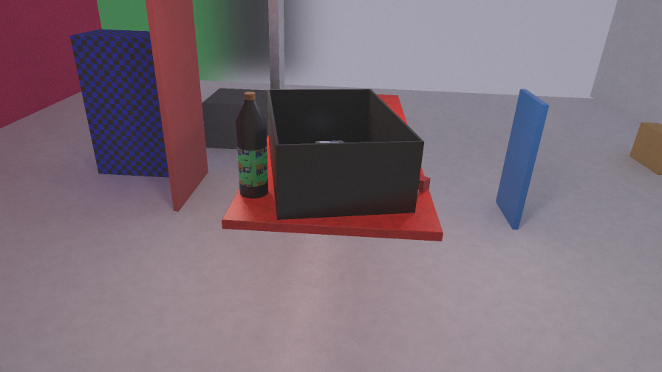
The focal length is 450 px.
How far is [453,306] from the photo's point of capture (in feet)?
6.550

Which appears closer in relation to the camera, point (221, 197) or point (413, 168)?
point (413, 168)

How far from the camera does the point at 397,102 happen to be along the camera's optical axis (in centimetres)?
241.6

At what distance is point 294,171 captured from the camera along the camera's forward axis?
1.187 meters

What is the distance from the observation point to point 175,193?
103.60 inches

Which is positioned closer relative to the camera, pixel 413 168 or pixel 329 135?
pixel 413 168

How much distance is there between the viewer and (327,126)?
177.3cm

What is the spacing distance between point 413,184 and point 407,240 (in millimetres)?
1266

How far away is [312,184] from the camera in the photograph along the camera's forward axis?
121.1 centimetres

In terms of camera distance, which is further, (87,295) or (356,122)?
(87,295)

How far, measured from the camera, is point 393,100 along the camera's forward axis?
2470 mm

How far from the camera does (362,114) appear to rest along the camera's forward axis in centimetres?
177.4

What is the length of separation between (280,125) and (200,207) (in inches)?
48.22

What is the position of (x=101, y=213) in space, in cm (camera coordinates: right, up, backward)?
(-135.1, -16.3, -263.4)

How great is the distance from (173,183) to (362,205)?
1.674 m

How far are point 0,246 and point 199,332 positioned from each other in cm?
129.7

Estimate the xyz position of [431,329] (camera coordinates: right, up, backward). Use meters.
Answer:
(0.417, -0.598, -1.863)
